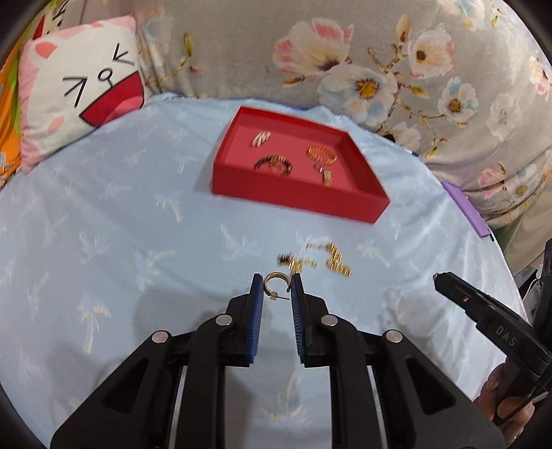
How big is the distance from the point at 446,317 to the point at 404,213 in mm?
213

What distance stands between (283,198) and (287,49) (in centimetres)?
40.6

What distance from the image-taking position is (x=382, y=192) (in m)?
0.29

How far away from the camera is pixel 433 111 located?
446mm

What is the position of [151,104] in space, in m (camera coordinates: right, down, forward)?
(-0.291, -0.278, 0.374)

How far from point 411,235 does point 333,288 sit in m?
0.21

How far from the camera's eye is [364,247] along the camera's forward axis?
0.864 feet

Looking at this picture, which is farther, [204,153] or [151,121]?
[151,121]

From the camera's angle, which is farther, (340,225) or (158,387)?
(340,225)

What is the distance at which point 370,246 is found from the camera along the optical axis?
268mm

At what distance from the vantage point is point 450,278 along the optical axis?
0.13 metres

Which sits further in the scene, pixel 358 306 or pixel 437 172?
pixel 437 172

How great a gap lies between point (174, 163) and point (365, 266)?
30.2 cm

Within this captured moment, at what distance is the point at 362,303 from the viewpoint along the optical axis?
202 mm

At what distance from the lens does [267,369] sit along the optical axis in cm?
13.9

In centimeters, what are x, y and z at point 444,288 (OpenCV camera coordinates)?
(14.8, 5.7, 13.7)

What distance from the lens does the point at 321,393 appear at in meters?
0.13

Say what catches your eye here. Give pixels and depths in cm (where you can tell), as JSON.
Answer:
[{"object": "red tray", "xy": [293, 193], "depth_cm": 25.9}, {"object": "pale blue sheet", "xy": [104, 225], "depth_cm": 18.1}, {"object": "dark beaded bracelet", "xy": [273, 164]}, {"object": "gold bracelet", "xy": [320, 151]}, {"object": "gold hoop earring", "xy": [275, 280]}, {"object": "cartoon cat cushion", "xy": [79, 86]}]
